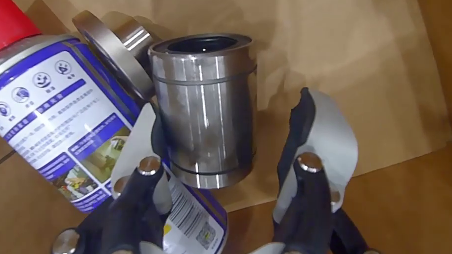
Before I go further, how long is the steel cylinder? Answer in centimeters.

7.2 centimetres.

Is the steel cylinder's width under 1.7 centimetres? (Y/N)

N.

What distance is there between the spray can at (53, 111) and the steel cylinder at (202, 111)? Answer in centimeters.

6.9 centimetres.

